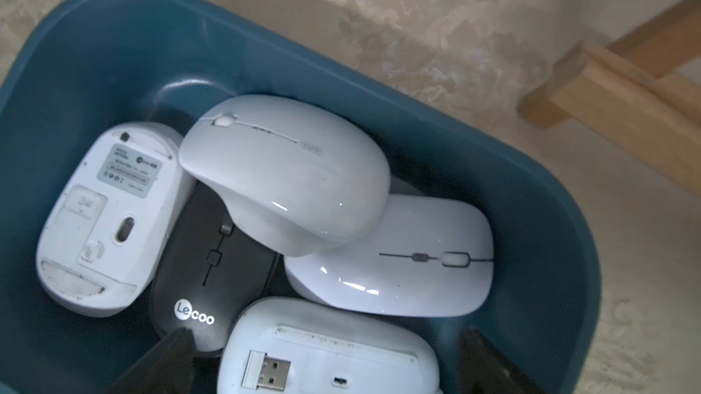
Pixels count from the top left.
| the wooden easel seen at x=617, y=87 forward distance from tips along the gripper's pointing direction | 2.4 in |
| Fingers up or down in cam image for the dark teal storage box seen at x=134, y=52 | up |
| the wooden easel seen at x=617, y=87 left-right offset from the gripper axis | right by 4.6 in |
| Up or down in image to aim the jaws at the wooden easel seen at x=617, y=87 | up |
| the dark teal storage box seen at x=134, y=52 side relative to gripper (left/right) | left |
